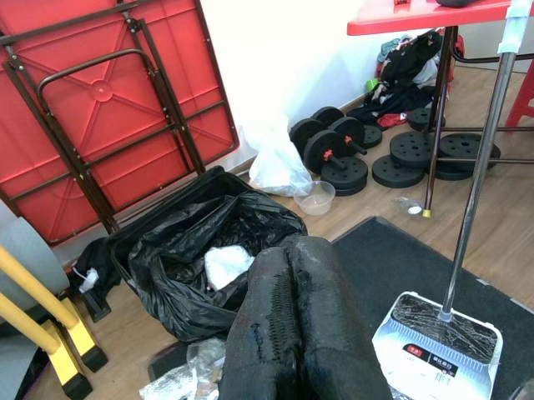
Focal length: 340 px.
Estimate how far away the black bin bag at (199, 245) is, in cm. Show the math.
Real size ≈ 46.2 cm
Endpoints: (146, 311), (248, 186)
Size in pixels = √((248 − 146)² + (311 − 186)²) = 161 px
Depth = focal length × real size / size in pixels = 340 × 46.2 / 161 = 97.6 cm
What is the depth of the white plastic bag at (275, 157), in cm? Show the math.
Real size ≈ 30.9 cm
Endpoints: (269, 121), (283, 195)
Size in pixels = √((283 − 269)² + (195 − 121)²) = 75 px
Depth = focal length × real size / size in pixels = 340 × 30.9 / 75 = 140.1 cm
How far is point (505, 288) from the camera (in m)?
0.919
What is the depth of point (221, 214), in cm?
101.0
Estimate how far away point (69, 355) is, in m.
0.946
